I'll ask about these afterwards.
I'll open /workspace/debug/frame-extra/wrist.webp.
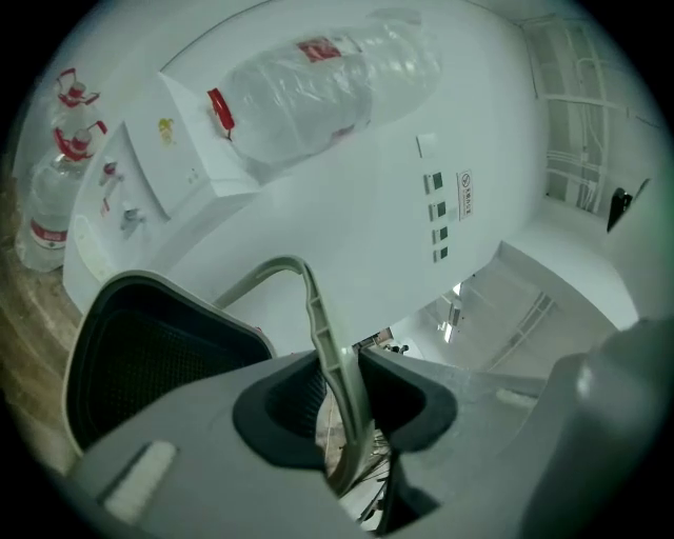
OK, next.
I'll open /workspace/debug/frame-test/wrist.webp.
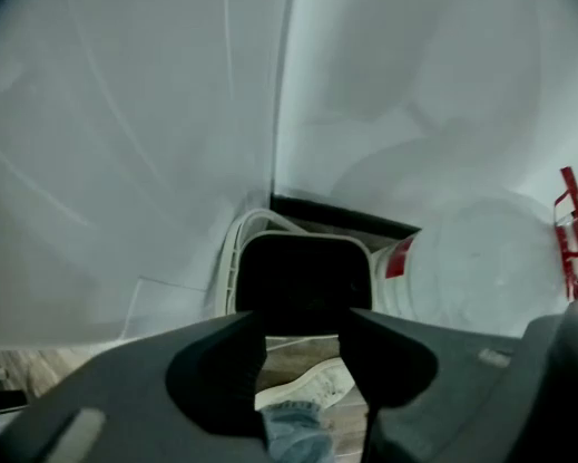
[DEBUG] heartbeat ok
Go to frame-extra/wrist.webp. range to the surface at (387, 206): 0.563 meters
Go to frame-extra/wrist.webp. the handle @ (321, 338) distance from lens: 0.099 meters
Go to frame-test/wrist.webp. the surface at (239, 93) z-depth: 0.111 meters
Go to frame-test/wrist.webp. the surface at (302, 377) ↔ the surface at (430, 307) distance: 0.385 meters
